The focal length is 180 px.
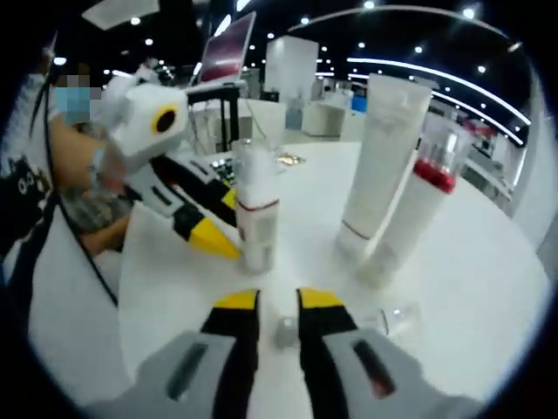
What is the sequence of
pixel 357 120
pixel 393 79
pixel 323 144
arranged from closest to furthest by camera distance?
pixel 393 79 → pixel 323 144 → pixel 357 120

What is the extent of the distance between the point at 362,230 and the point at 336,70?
18.703 feet

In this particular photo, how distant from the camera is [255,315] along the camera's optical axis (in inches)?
3.05

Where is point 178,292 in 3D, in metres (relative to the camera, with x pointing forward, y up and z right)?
(0.144, -0.082, -0.098)

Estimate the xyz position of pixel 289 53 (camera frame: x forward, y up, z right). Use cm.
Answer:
(285.2, 330.2, 22.7)

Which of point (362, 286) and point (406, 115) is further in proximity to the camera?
point (362, 286)

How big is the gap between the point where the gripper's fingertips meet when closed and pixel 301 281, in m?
0.04

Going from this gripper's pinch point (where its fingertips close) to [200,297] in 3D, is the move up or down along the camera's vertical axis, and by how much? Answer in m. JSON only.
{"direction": "down", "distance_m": 0.028}

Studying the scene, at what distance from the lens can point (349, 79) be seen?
13.233 ft

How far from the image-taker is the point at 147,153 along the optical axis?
12.7 cm

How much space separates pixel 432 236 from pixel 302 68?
424.2 cm

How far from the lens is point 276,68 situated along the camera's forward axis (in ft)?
10.31

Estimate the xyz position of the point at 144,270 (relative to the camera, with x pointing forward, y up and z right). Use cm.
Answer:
(15.5, -7.0, -15.2)

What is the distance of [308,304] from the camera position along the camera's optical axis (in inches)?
3.45

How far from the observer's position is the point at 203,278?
0.16 m

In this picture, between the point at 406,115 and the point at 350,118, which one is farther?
the point at 350,118

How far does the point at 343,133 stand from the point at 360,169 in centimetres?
294.5

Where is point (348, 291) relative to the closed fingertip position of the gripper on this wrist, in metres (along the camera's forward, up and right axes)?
(0.031, -0.028, 0.057)

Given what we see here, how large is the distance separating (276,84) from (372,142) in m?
4.21

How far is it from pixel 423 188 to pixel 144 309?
261 mm

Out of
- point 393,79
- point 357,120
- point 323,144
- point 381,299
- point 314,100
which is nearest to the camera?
point 393,79

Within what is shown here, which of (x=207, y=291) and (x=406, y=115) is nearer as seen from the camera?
(x=406, y=115)

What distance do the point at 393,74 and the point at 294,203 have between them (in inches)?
228.28

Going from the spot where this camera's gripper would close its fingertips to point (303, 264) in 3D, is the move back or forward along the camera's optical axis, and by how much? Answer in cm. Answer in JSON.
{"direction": "forward", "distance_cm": 5.9}

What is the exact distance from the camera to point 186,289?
0.15 metres

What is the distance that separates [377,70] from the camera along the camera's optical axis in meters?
3.54

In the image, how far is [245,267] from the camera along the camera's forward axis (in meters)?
0.18
